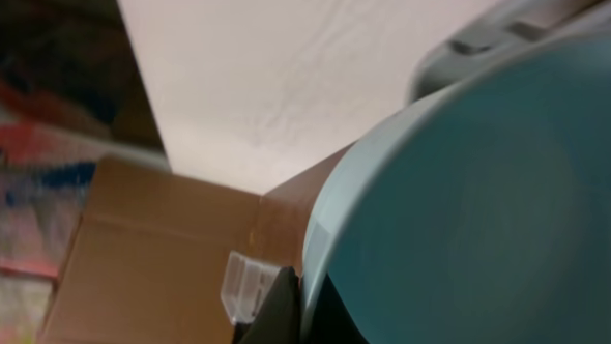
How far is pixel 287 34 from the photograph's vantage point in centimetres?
33.7

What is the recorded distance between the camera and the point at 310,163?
76.1cm

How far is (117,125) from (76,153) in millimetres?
172

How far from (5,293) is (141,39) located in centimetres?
111.8

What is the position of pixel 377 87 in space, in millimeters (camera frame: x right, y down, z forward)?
(85, -100, 400)

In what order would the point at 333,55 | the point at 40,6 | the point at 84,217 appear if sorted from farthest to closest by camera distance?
the point at 40,6 → the point at 84,217 → the point at 333,55

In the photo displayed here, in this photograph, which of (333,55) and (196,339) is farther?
(196,339)

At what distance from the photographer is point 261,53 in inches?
14.92

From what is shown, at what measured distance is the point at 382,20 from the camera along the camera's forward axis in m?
0.29

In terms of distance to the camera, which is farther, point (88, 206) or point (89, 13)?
point (89, 13)

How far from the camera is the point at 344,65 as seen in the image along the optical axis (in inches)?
14.61

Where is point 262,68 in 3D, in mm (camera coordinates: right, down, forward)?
(-53, -127, 411)

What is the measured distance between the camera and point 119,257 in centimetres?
114.5

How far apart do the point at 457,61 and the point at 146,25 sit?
0.33m

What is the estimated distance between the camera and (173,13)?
34.1 cm

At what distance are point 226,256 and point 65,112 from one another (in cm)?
79.2

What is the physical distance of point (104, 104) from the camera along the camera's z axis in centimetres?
123.2

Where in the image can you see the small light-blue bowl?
(483, 212)
